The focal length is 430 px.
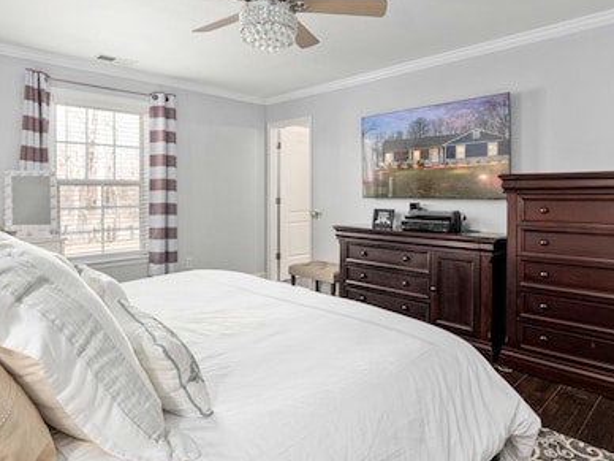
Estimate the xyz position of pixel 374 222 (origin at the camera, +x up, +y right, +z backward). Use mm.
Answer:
(86, 653, -4165)

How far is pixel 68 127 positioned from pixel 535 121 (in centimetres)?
411

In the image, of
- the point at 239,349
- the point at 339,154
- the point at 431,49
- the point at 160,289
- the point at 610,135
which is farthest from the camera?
the point at 339,154

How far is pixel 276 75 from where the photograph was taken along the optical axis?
4.42m

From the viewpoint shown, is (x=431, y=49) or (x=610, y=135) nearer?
(x=610, y=135)

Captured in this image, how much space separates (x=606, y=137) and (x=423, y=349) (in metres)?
2.50

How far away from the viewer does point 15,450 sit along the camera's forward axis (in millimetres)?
748

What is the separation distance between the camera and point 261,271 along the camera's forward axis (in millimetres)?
5689

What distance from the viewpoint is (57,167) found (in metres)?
4.05

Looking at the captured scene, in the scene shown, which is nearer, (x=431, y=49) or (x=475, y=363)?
(x=475, y=363)

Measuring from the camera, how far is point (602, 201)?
264 cm

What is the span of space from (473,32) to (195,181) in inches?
127

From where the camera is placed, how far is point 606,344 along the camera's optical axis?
2.68 m

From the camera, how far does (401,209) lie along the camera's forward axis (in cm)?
426

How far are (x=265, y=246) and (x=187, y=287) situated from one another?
3.34 meters

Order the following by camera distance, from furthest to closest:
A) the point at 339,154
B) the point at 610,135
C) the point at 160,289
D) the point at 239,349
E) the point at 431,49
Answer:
the point at 339,154 → the point at 431,49 → the point at 610,135 → the point at 160,289 → the point at 239,349

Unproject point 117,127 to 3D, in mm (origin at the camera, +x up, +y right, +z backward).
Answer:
(1056, -1918, -4393)

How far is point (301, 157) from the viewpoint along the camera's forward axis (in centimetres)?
594

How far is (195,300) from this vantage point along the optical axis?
2.12 metres

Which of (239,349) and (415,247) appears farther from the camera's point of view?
(415,247)

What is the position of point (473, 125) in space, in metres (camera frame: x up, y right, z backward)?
(0.89, 1.42, -3.59)

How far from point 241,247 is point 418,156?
251cm

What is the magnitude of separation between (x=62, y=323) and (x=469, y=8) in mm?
3036
